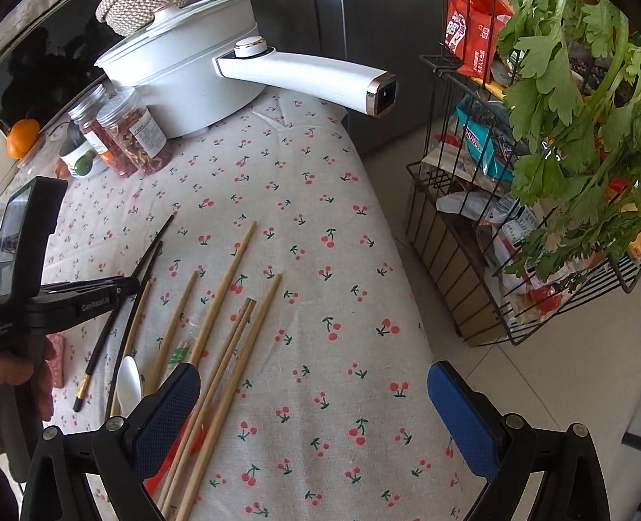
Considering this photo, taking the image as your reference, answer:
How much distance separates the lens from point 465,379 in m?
0.44

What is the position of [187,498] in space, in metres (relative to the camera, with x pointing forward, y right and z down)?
(0.134, -0.105, 0.183)

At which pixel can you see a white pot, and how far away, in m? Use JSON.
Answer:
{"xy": [188, 76], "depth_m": 0.243}

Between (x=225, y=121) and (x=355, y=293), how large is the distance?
308 millimetres

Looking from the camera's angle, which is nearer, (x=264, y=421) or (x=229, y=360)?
(x=264, y=421)

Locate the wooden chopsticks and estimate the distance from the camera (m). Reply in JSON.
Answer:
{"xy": [234, 342], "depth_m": 0.186}

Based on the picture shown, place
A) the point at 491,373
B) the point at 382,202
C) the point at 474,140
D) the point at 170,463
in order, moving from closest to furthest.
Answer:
the point at 170,463 → the point at 474,140 → the point at 491,373 → the point at 382,202

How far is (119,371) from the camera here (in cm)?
18.1

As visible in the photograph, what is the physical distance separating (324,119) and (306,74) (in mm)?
116

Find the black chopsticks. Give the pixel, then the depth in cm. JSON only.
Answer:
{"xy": [151, 251], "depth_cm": 25.2}

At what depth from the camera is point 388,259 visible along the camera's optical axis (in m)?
0.22

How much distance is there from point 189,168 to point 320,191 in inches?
6.94

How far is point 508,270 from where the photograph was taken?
172 millimetres

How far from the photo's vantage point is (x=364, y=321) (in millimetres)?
193

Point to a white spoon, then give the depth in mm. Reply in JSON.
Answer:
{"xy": [129, 385], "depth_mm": 177}

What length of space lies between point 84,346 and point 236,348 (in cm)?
19.8

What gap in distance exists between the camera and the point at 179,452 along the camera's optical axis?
150 millimetres

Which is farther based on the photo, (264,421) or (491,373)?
(491,373)

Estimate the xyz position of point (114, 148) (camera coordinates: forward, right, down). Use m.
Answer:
(0.272, -0.277, -0.162)

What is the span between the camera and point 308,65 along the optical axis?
0.20m

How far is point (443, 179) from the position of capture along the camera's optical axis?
0.36 m
